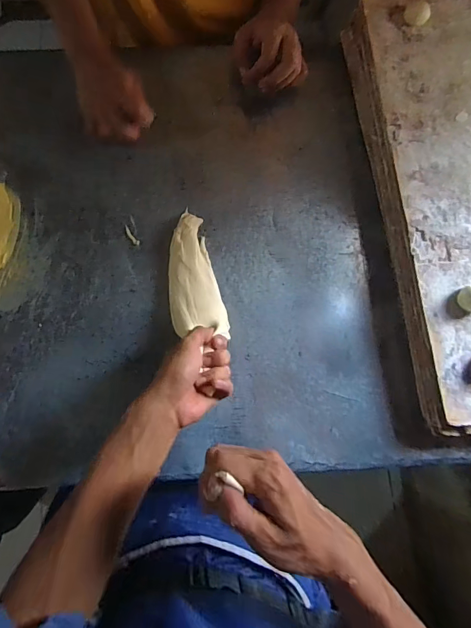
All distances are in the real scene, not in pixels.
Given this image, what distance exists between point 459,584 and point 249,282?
129.1 centimetres

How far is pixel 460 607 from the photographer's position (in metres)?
1.35

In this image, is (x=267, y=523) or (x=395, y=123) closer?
(x=267, y=523)

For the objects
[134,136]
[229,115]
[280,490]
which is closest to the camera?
[280,490]

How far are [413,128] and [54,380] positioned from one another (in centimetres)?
59.5

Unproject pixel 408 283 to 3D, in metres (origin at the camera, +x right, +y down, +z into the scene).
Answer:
(0.219, -0.049, 0.529)

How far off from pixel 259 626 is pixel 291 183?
0.49m

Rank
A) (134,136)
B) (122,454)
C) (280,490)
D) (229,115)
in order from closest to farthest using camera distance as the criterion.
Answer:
(280,490), (122,454), (134,136), (229,115)

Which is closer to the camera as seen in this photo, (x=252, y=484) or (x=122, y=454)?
(x=252, y=484)

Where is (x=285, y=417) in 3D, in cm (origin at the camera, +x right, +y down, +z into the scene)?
(5.8, 12.5, 53.2)

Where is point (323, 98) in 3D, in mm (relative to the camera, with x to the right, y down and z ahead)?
(134, -342, 561)

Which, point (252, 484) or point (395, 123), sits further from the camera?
point (395, 123)

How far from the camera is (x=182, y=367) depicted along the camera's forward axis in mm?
414

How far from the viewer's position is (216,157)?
20.90 inches

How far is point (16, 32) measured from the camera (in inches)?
58.11

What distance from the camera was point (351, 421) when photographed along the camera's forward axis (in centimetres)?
54.1

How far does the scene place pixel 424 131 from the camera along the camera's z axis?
0.52 meters

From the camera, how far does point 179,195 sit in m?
0.52

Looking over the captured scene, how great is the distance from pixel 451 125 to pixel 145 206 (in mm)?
441

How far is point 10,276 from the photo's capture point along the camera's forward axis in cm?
47.5

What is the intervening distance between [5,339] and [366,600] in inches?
18.09

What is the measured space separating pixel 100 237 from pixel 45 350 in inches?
6.71

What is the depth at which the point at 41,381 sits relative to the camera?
48.0 centimetres
